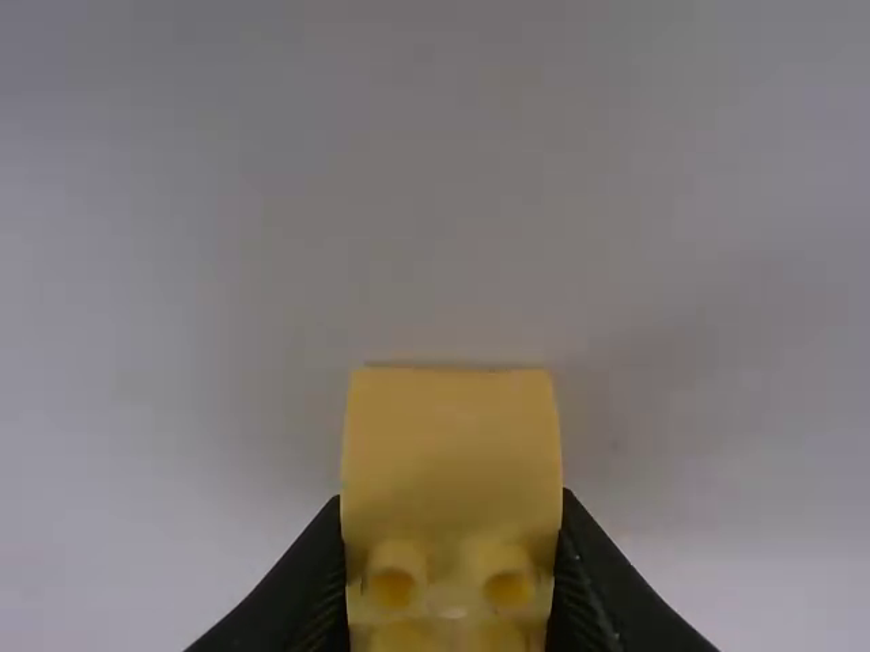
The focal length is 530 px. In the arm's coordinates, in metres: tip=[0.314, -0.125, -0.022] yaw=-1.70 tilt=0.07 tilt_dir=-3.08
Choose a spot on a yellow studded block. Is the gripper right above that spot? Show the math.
Yellow studded block: at (451, 450)
Going straight down, the gripper lands at: (449, 523)
Gap right in the picture ≈ 0.000 m
Gap up in the picture ≈ 0.024 m
Picture right, in the arm's axes = (cos(yaw), sin(yaw)) = (cos(-1.70), sin(-1.70)) = (-0.129, -0.992)
Picture up, in the arm's axes = (-sin(yaw), cos(yaw)) = (0.992, -0.129)
Move = gap right × picture right + gap up × picture up = 0.000 × (-0.129, -0.992) + 0.024 × (0.992, -0.129) = (0.024, -0.003) m
New position = tip + move = (0.314, -0.125) + (0.024, -0.003) = (0.338, -0.128) m
Length of the move = √(0.024² + (-0.003)²) = 0.024 m
Lined up (within 0.02 m)? 0.024 ≥ 0.02, so no
